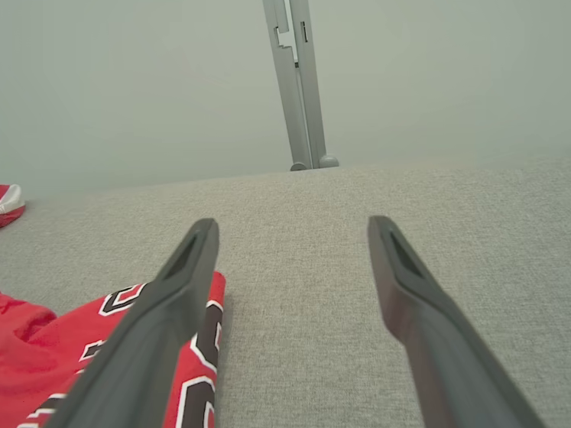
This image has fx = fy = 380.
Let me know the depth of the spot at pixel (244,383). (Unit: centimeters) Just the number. 22.4
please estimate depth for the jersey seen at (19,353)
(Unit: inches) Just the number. 8.8
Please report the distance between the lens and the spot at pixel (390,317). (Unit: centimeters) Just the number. 9.0
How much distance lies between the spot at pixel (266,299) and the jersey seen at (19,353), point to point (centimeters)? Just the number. 15.6
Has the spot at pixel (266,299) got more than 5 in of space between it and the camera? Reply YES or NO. YES
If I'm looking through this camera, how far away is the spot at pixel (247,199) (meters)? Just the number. 0.404
